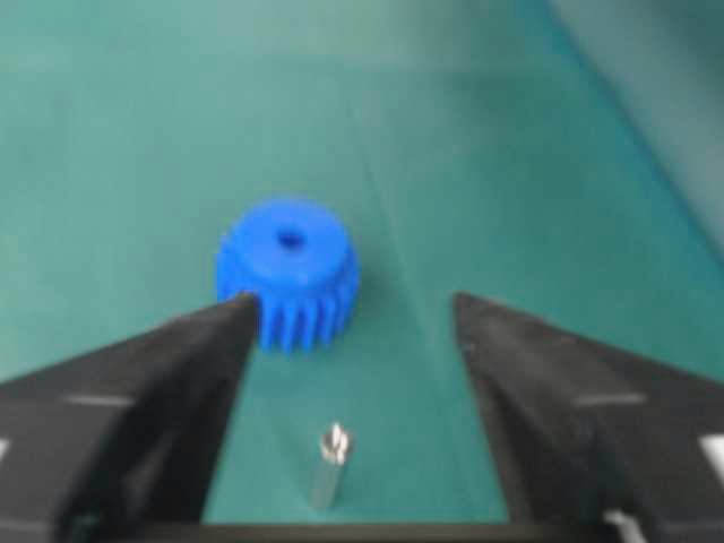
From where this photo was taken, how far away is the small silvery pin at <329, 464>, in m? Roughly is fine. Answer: 0.26 meters.
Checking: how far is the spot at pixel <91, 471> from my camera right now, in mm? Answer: 80 millimeters from the camera.
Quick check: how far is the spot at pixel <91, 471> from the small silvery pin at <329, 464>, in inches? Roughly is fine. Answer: They're about 7 inches apart.
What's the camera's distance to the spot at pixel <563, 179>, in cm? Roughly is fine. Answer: The camera is 44 centimeters from the spot at pixel <563, 179>.
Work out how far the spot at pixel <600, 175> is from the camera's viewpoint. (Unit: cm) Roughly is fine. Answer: Roughly 45 centimeters.
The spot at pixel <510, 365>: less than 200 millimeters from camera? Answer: Yes.
